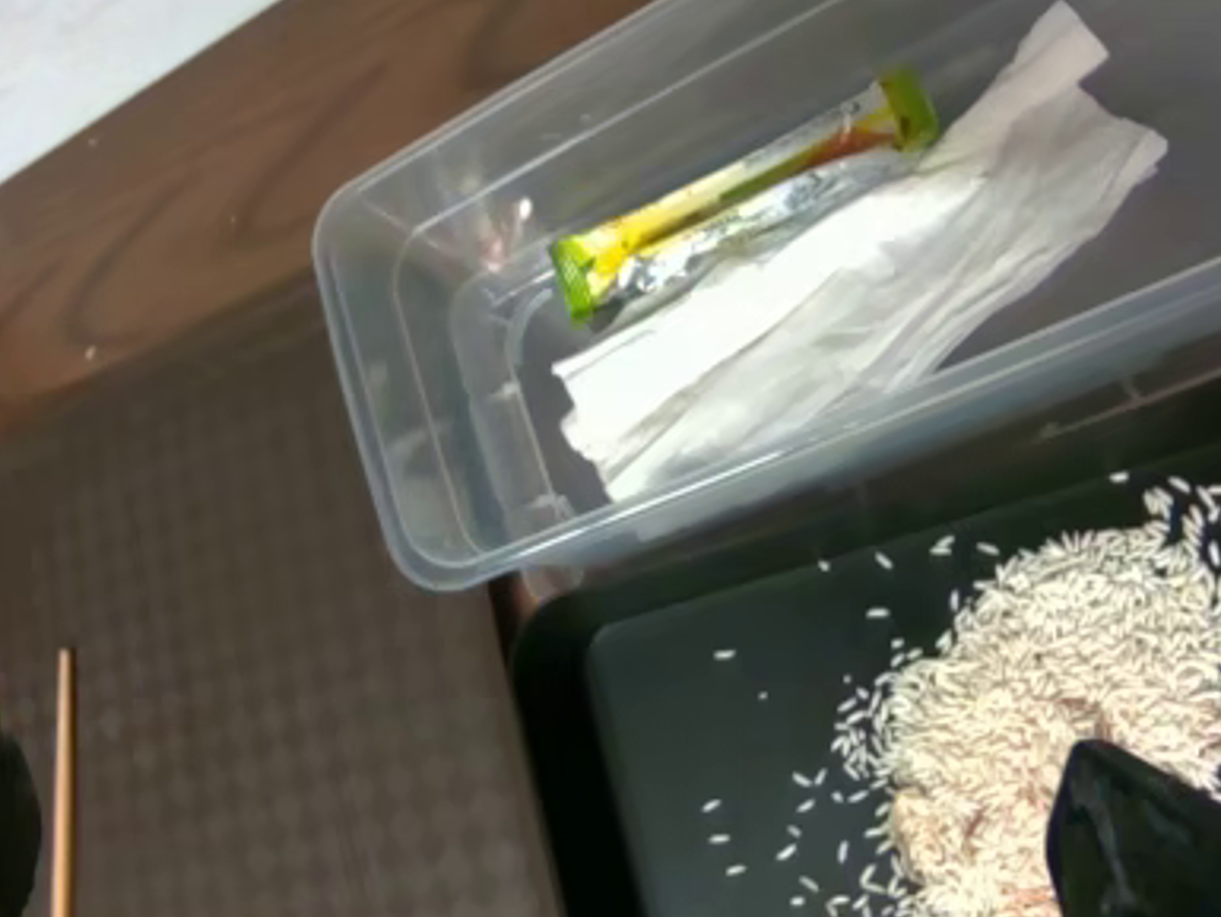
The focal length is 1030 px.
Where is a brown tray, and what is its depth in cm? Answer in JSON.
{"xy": [309, 886], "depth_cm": 39.7}
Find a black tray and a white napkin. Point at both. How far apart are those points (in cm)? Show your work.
Black tray: pixel (654, 737), depth ≈ 35.5 cm
White napkin: pixel (816, 325), depth ≈ 34.1 cm
Difference across the image ≈ 15.0 cm
Depth difference = 35.5 − 34.1 = 1.4 cm
Straight-line distance = √(difference across the image² + depth difference²) = √(15.0² + 1.4²) = 15.1 cm
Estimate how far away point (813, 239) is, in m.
0.332
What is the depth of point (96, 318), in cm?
50.5
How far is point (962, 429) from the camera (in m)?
0.318
